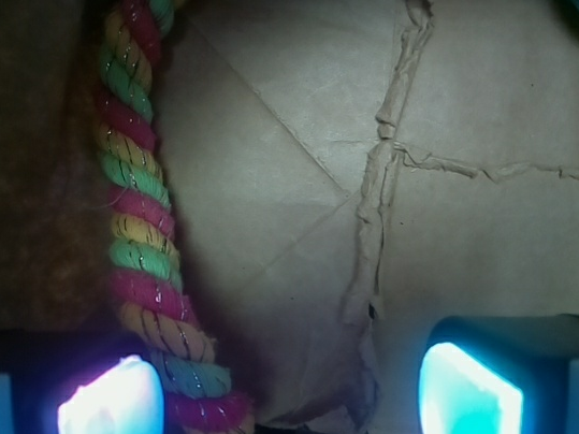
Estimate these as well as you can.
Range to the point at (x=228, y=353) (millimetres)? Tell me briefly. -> Looks like 118mm.
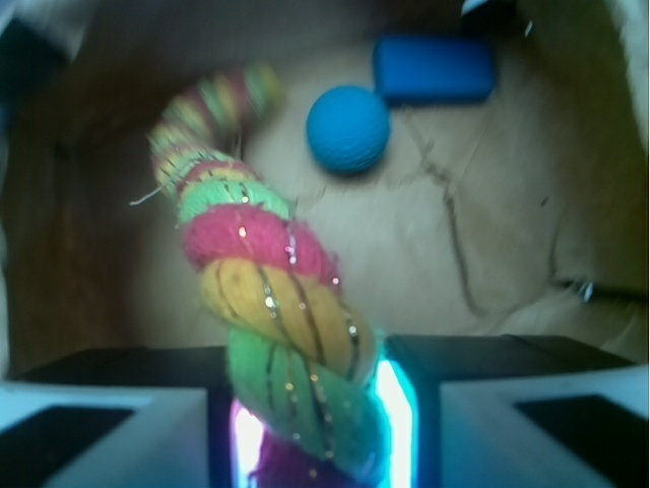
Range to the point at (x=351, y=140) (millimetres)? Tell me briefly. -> Looks like 160mm.
